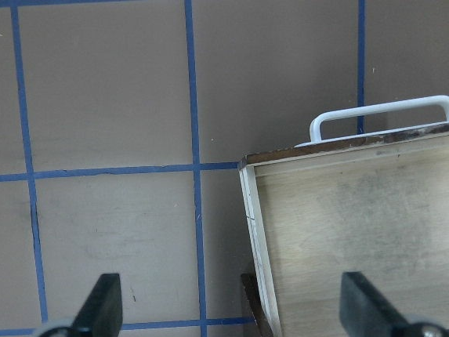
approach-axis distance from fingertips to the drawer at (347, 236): 26.3 centimeters
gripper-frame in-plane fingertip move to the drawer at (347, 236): 15.0 centimeters right, 7.4 centimeters down
